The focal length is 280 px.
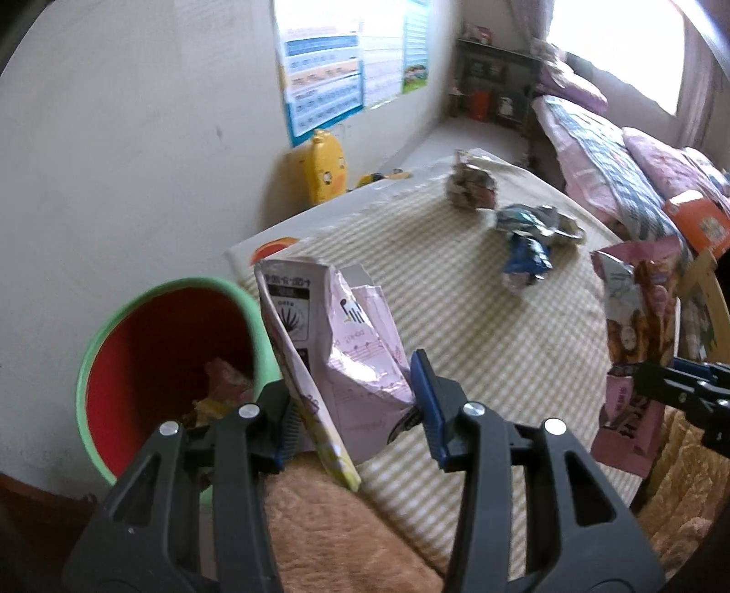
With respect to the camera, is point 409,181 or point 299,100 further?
point 299,100

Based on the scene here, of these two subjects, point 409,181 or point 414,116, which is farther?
point 414,116

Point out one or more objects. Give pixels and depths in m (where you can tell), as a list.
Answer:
- crumpled pale pink carton [338, 360]: 0.085 m
- bed [607, 155]
- bench [456, 292]: 0.280 m
- yellow duck-shaped toy [325, 165]: 0.664 m

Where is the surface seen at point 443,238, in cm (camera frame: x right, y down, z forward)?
(9.8, -5.9, 33.1)

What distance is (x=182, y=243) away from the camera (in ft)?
1.499

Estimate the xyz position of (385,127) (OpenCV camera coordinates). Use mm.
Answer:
(93, -677, 1059)

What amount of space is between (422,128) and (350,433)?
177.7 cm

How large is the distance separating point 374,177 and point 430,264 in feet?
2.052

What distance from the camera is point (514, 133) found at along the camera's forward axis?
184.7 centimetres

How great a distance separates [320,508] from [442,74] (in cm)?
217.5

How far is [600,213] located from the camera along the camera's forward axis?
0.398 m

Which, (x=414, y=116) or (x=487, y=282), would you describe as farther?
(x=414, y=116)

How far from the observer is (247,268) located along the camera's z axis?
11.99 inches

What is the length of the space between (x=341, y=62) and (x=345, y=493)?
0.932 meters

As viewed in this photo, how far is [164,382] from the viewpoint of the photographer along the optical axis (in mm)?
302

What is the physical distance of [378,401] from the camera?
8.5 centimetres

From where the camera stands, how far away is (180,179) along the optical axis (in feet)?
1.304

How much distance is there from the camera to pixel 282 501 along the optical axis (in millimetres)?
154
